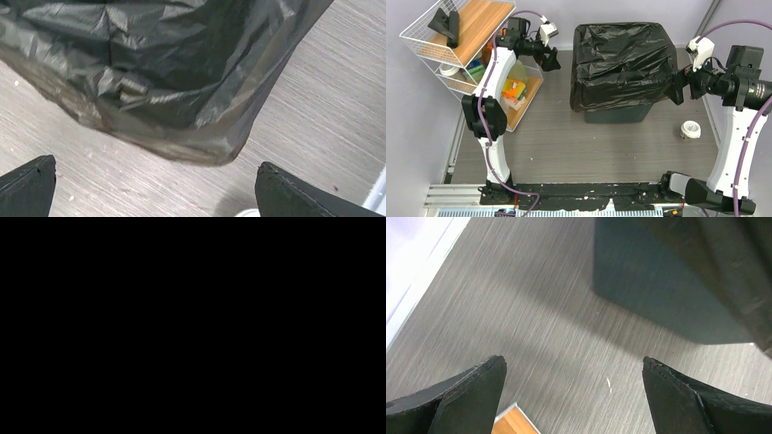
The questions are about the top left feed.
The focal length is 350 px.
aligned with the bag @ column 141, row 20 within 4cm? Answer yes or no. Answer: yes
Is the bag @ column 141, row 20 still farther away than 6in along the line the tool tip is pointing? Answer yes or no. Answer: no
